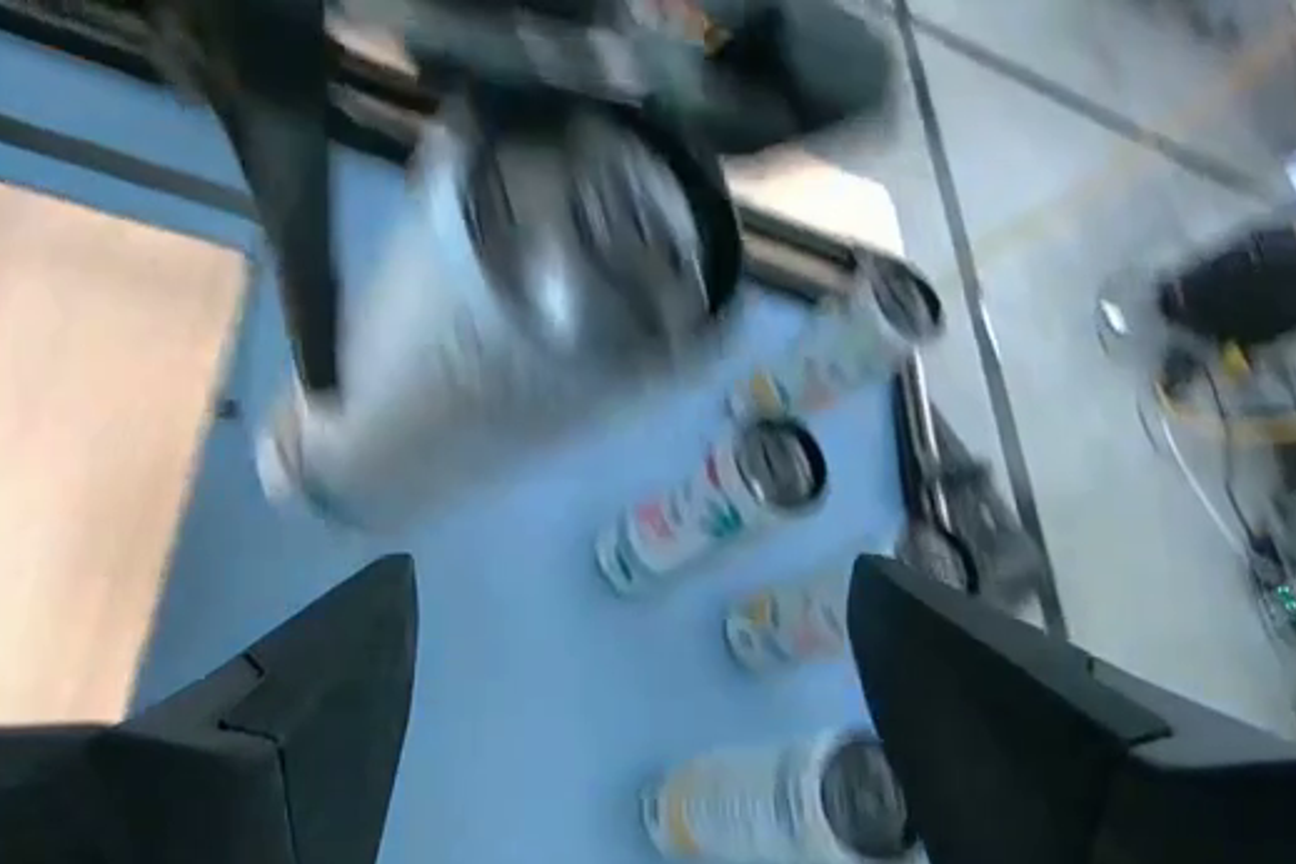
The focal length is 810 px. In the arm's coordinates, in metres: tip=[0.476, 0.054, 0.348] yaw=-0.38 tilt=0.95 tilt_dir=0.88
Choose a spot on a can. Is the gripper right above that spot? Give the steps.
Can: at (772, 807)
Spot straight below the gripper: (378, 779)
Offset right in the picture ~ 0.178 m
Offset up in the picture ~ 0.004 m
Picture right, in the arm's axes = (cos(yaw), sin(yaw)) = (cos(-0.38), sin(-0.38)) = (0.929, -0.371)
Picture up, in the arm's axes = (-sin(yaw), cos(yaw)) = (0.371, 0.929)
Move = offset right * picture right + offset up * picture up = 0.178 * (0.929, -0.371) + 0.004 * (0.371, 0.929) = (0.167, -0.062) m
Goal = tip + move = (0.476, 0.054) + (0.167, -0.062) = (0.643, -0.008) m
Length of the move = sqrt(0.167**2 + (-0.062)**2) = 0.178 m
Lined up (within 0.02 m)? 0.178 >= 0.02, so no
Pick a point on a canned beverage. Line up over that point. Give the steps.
Canned beverage: at (760, 483)
Spot straight below the gripper: (378, 779)
Offset right in the picture ~ 0.161 m
Offset up in the picture ~ 0.141 m
Picture right, in the arm's axes = (cos(yaw), sin(yaw)) = (cos(-0.38), sin(-0.38)) = (0.929, -0.371)
Picture up, in the arm's axes = (-sin(yaw), cos(yaw)) = (0.371, 0.929)
Move = offset right * picture right + offset up * picture up = 0.161 * (0.929, -0.371) + 0.141 * (0.371, 0.929) = (0.202, 0.071) m
Goal = tip + move = (0.476, 0.054) + (0.202, 0.071) = (0.678, 0.125) m
Length of the move = sqrt(0.202**2 + 0.071**2) = 0.214 m
Lined up before moving (within 0.02 m)? 0.214 >= 0.02, so no
